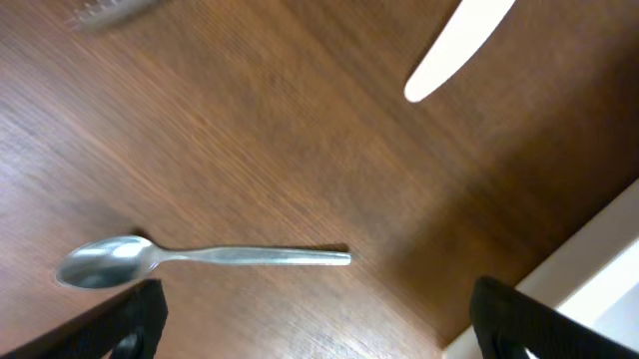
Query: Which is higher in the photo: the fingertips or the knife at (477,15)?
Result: In the photo, the knife at (477,15) appears higher than the fingertips.
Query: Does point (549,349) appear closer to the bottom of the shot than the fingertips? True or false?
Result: True.
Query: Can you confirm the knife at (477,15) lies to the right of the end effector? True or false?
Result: True.
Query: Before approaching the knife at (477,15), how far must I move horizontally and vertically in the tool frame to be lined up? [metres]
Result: Shift 0.076 m right and 0.075 m up.
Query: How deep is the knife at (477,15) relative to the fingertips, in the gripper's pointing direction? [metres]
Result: It's 0.102 m.
